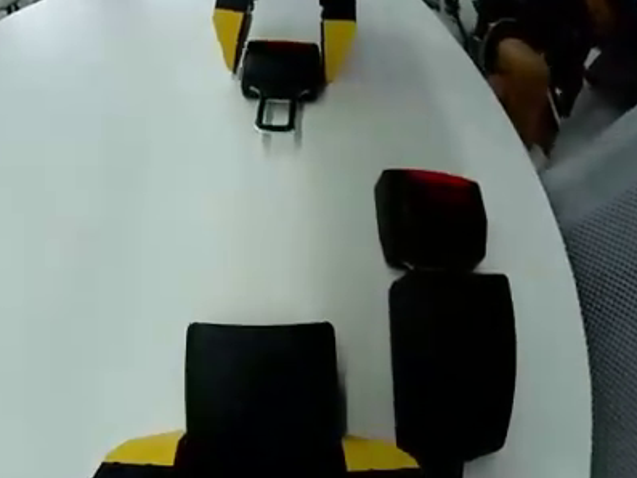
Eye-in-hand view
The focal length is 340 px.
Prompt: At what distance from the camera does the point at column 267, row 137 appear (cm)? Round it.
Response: 19 centimeters

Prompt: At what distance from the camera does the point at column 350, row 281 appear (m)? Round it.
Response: 0.16 meters

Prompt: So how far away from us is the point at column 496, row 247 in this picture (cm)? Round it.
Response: 18 centimeters

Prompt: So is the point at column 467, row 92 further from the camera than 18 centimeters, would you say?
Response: Yes

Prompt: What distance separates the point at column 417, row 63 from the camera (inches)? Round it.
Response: 10 inches

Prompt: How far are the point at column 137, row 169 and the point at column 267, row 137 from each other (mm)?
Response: 77 millimeters

